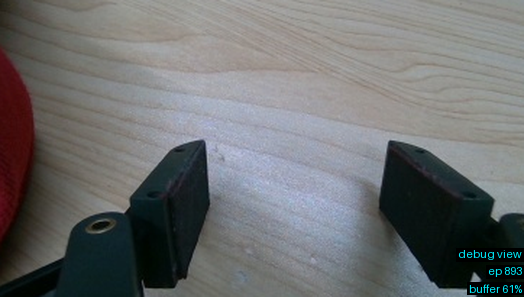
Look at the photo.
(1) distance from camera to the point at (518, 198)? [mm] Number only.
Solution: 112
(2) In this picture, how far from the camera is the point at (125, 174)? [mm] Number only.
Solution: 119
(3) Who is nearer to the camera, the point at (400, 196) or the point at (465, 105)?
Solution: point at (400, 196)
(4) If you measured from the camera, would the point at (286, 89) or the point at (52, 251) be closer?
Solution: point at (52, 251)
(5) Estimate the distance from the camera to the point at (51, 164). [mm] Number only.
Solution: 122
